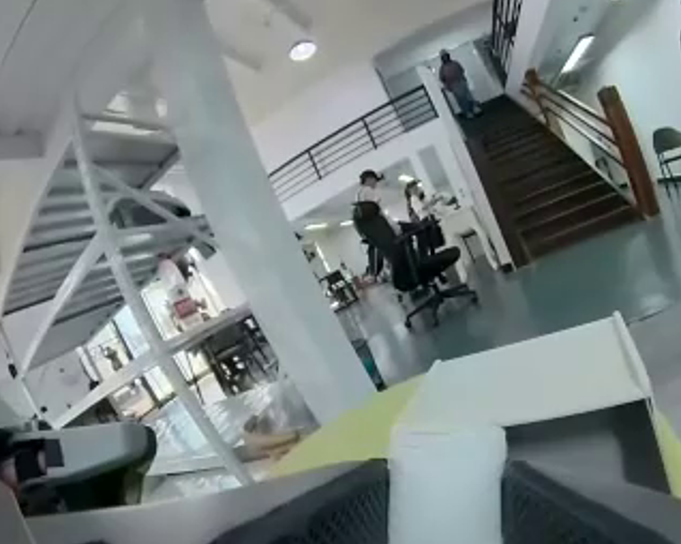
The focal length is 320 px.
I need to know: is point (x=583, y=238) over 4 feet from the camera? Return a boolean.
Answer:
true
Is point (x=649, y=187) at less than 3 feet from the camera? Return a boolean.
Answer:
false
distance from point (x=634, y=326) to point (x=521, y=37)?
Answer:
~14.0 feet
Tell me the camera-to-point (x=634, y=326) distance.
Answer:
~3.0 feet
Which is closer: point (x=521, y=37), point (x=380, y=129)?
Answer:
point (x=521, y=37)
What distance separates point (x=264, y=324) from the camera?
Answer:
~4.7 feet
